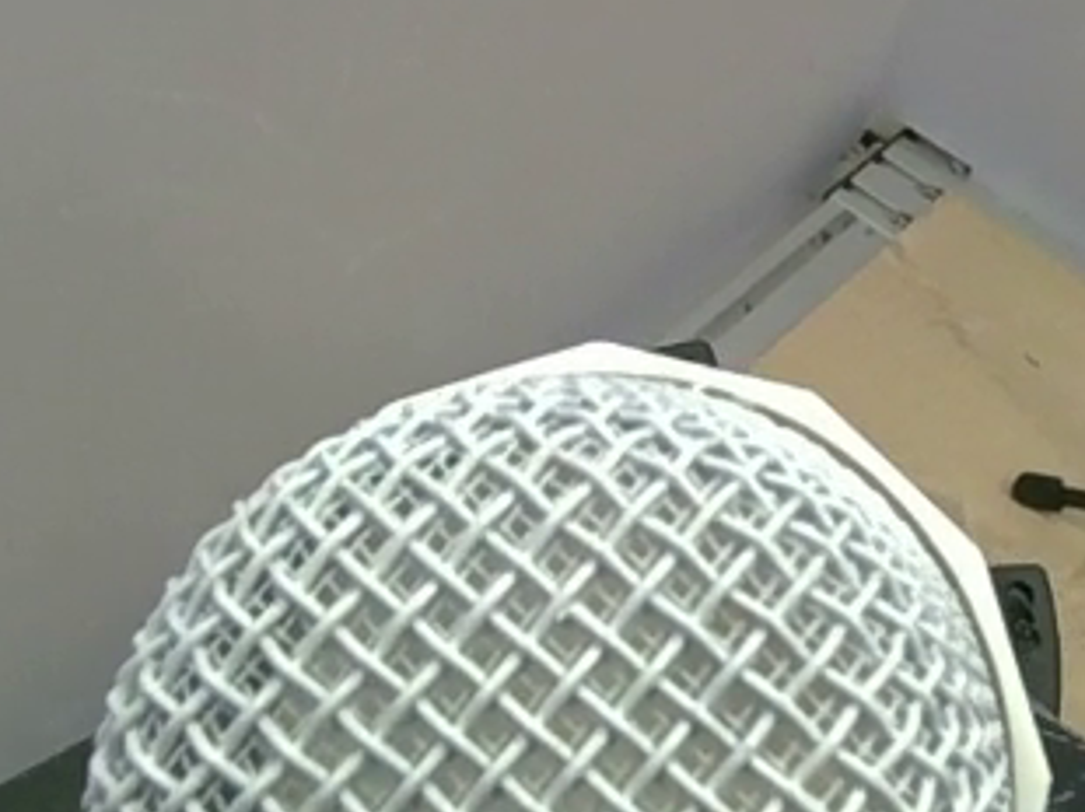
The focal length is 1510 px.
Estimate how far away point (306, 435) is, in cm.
53.4
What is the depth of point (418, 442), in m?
0.085
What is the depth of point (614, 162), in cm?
59.8
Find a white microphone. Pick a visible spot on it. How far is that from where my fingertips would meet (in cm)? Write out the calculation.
Where the fingertips would meet: pixel (635, 618), depth ≈ 14.8 cm
White microphone: pixel (565, 785), depth ≈ 7.7 cm
Ahead = object depth - fingertip depth = 7.7 - 14.8 = -7.1 cm
Right of the fingertips ≈ 0.0 cm
Down from the fingertips ≈ -0.3 cm
Straight-line distance = √(ahead² + right² + down²) = √((-7.1)² + 0.0² + (-0.3)²) = 7.1 cm
